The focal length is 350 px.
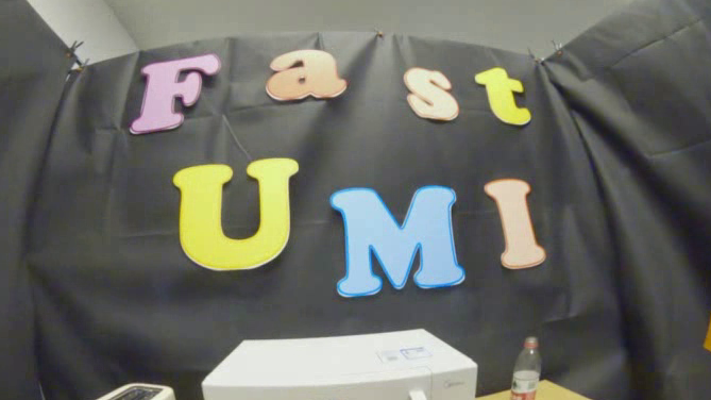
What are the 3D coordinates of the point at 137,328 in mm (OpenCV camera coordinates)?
(-576, 369, 703)

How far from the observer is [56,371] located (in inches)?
23.22

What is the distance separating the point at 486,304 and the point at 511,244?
0.233 meters

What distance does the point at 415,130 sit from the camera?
1077 millimetres

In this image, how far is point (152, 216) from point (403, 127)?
817 millimetres

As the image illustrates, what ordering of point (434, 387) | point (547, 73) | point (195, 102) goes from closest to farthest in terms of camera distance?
1. point (434, 387)
2. point (195, 102)
3. point (547, 73)

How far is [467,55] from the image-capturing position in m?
1.289

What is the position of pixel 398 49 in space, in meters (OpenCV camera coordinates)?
(0.182, -0.684, 1.231)

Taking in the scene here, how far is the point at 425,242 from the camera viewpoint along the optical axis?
936 millimetres

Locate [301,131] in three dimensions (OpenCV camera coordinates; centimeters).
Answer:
(-16.0, -24.1, 101.2)

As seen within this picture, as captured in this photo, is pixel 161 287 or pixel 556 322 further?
pixel 556 322

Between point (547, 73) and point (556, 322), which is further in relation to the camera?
point (547, 73)

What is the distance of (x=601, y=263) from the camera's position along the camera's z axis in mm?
998

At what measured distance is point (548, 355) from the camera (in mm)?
844

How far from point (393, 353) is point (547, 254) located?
734 mm

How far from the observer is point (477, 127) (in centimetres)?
113.2

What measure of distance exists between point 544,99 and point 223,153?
1.313 meters

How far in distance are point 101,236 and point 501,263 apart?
1182 millimetres

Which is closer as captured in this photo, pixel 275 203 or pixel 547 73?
pixel 275 203

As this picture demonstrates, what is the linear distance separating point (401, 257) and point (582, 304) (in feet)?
2.274

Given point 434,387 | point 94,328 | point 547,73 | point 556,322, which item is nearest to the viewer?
point 434,387

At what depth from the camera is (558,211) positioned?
3.505 ft

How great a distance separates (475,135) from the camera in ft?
3.657
